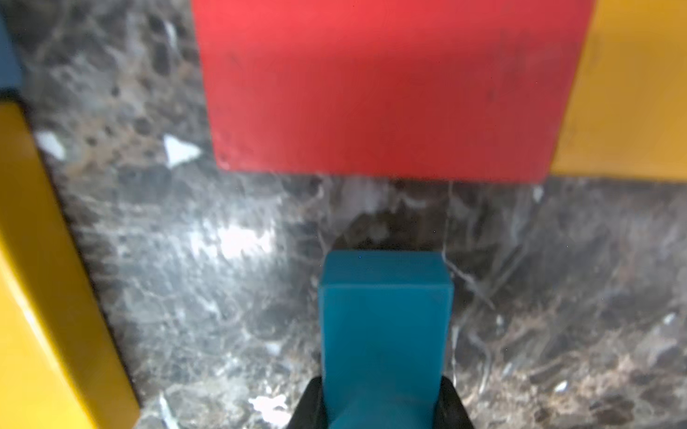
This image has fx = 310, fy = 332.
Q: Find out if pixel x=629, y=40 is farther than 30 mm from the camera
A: Yes.
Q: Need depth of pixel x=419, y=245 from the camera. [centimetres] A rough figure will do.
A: Roughly 8 cm from the viewpoint.
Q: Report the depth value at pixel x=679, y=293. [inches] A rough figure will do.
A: Maybe 3 in.
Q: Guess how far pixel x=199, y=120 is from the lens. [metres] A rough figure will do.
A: The depth is 0.07 m.
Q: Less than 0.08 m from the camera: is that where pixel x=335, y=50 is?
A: Yes.
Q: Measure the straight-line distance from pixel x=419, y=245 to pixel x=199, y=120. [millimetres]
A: 58 mm
